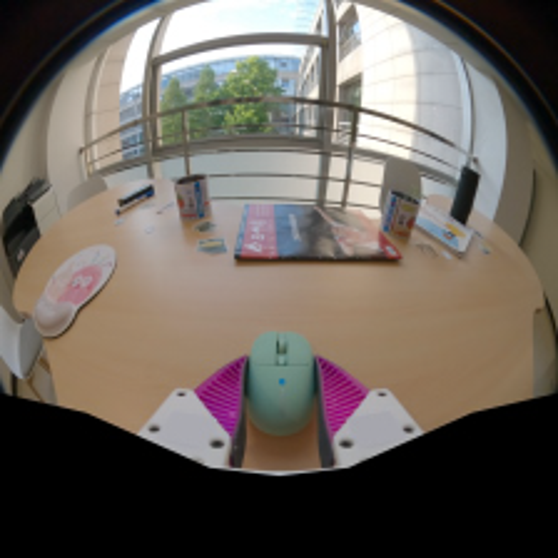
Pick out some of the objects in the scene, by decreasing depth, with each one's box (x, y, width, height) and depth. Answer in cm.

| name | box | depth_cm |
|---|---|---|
| white chair | [379, 157, 42, 55] | 113.4 |
| magazine | [416, 204, 57, 53] | 46.2 |
| printed mug | [174, 174, 38, 45] | 38.4 |
| magazine | [234, 204, 167, 58] | 38.0 |
| printed mug | [381, 189, 37, 48] | 36.5 |
| small card | [197, 237, 30, 17] | 35.0 |

